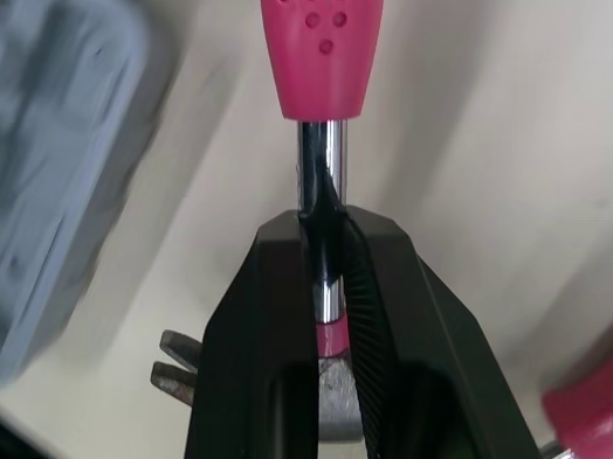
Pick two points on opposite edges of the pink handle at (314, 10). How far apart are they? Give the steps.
Physical span ≈ 2.1 cm
Edges: (262, 10), (381, 10)
Span in pixels = 381 - 262 = 119 px
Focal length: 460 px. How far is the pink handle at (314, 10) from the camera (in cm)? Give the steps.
Depth = focal length · physical span / span in pixels = 460 · 2.1 / 119 = 8.1 cm
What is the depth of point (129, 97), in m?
0.113
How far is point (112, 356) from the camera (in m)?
0.145
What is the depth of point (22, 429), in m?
0.159
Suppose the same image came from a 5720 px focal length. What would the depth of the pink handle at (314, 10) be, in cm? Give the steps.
Depth = focal length · physical span / span in pixels = 5720 · 2.1 / 119 = 100.9 cm
